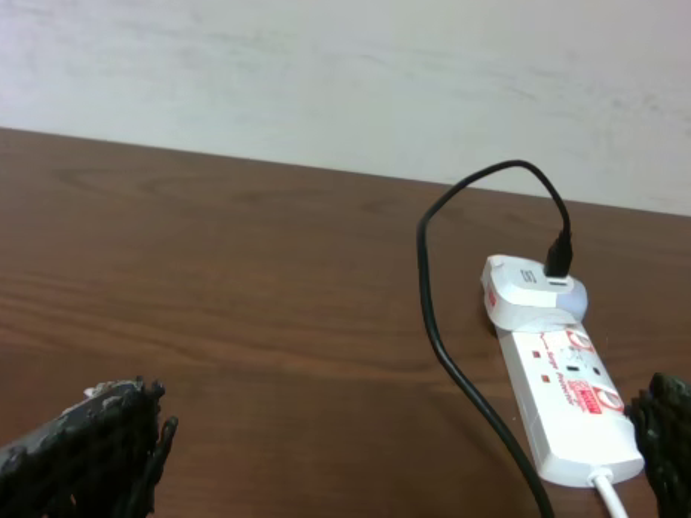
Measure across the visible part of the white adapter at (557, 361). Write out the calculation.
Actual span ~ 15.5 cm
Edge pixels: (526, 260), (597, 488)
Span in pixels = sqrt((597 - 526)**2 + (488 - 260)**2) = 239 px
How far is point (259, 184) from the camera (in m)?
0.551
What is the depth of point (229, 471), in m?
0.251
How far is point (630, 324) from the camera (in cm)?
41.2
